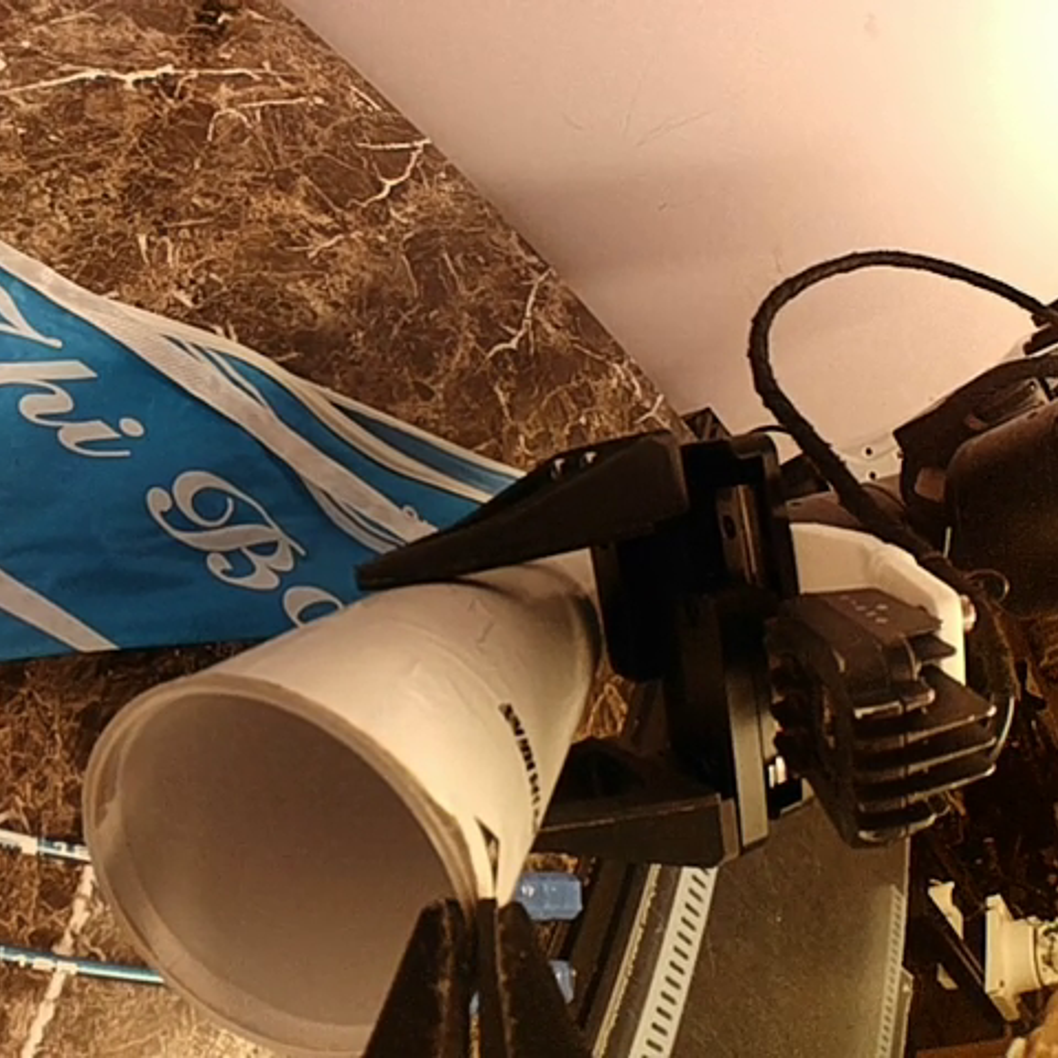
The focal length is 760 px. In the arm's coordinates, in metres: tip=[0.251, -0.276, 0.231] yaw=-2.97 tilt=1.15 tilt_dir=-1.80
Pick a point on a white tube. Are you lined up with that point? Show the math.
White tube: at (435, 748)
Spot straight below the gripper: (323, 940)
Error right in the picture: about -0.009 m (measured in the arm's xy plane; from this camera angle, the point appears right of the landing spot)
Error up in the picture: about 0.025 m
Picture right, in the arm's axes = (cos(yaw), sin(yaw)) = (cos(-2.97), sin(-2.97)) = (-0.985, -0.171)
Picture up, in the arm's axes = (-sin(yaw), cos(yaw)) = (0.171, -0.985)
Move = error right * picture right + error up * picture up = -0.009 * (-0.985, -0.171) + 0.025 * (0.171, -0.985) = (0.013, -0.023) m
New position = tip + move = (0.251, -0.276) + (0.013, -0.023) = (0.264, -0.299) m
Distance to move = sqrt(0.013^2 + (-0.023)^2) = 0.026 m
Lined up (within 0.02 m)? 0.026 >= 0.02, so no
